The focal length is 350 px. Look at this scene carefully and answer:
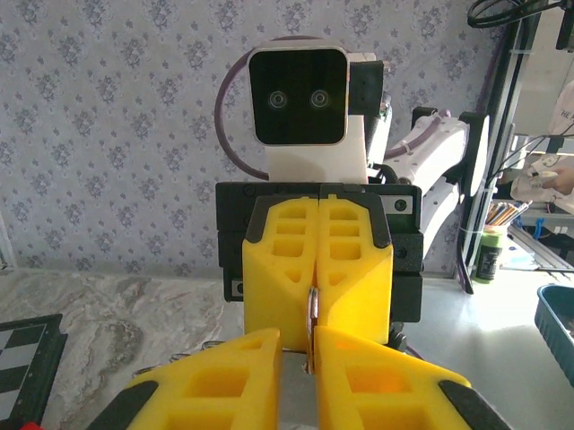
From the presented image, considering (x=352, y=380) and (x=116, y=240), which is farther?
(x=116, y=240)

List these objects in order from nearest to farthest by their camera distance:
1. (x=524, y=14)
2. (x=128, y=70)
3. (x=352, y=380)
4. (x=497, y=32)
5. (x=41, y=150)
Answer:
(x=352, y=380), (x=524, y=14), (x=497, y=32), (x=128, y=70), (x=41, y=150)

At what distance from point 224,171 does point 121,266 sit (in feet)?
1.113

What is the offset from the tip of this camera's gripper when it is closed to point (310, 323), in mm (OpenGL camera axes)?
(4, 6, -1)

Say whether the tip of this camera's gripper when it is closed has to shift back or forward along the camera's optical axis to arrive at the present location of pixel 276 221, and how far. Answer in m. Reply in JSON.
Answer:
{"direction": "forward", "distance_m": 0.037}

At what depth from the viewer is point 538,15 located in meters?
0.550

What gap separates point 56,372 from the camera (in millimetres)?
485

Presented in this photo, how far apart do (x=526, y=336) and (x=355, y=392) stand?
2.200ft

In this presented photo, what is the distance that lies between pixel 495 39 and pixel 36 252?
1028mm

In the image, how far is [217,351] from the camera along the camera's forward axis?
0.248ft

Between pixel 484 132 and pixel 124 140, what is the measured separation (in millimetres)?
628

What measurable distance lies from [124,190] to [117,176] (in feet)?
0.104

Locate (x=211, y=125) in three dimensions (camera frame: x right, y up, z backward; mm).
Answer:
(-154, 172, -674)

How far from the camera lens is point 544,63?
0.587 metres

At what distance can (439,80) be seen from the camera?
2.054 feet

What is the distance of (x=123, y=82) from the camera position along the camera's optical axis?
65.1 centimetres

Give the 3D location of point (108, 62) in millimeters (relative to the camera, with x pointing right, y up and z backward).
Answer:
(-336, 281, -638)

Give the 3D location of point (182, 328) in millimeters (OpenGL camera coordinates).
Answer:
(-179, -186, -577)

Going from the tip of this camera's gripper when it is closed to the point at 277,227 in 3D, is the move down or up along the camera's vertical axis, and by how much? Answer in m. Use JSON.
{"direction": "up", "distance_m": 0.031}

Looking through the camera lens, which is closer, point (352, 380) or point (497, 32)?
point (352, 380)

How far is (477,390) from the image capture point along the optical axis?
0.484 m

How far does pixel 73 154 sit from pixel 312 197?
2.367 ft

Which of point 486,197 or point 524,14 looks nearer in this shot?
point 524,14

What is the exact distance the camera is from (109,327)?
1.872 ft

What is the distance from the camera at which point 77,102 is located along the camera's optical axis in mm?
667

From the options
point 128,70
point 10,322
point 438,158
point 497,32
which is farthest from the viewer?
point 128,70

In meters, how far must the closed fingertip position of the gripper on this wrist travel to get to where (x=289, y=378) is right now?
0.010
